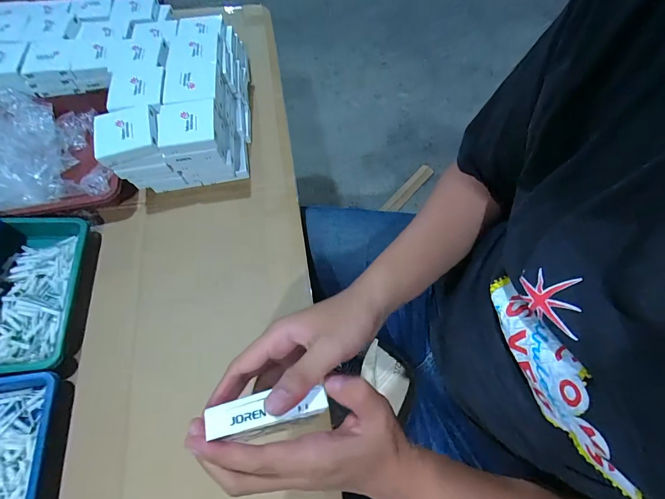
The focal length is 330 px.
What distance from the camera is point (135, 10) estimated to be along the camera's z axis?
63.9 cm

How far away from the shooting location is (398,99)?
5.453 ft

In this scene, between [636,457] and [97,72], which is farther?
[97,72]

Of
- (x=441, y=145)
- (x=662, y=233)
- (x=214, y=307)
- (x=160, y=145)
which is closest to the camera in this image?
(x=662, y=233)

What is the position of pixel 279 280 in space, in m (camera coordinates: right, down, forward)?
(-0.090, 0.053, 0.554)

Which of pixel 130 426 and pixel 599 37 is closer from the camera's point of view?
pixel 599 37

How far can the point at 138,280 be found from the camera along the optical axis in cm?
52.2

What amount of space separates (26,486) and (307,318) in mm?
423

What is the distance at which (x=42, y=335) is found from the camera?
0.47 metres

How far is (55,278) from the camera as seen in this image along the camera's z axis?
0.50 meters

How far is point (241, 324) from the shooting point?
1.857 feet

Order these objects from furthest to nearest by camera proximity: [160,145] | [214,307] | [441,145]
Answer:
[441,145] > [214,307] > [160,145]

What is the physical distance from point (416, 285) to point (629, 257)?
0.18 metres

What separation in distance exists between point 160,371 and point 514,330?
51.7 centimetres

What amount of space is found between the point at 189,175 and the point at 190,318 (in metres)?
0.24

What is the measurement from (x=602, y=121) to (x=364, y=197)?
1.22 metres

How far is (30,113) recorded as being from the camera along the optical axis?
22.82 inches

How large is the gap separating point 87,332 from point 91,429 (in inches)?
5.49

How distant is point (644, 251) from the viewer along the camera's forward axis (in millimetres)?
200

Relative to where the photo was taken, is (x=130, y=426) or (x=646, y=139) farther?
(x=130, y=426)

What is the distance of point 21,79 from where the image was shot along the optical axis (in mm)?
575

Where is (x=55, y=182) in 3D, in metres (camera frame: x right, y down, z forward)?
(-0.467, -0.113, 0.554)

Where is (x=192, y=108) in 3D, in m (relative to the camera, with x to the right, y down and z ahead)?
(-0.214, -0.215, 0.501)
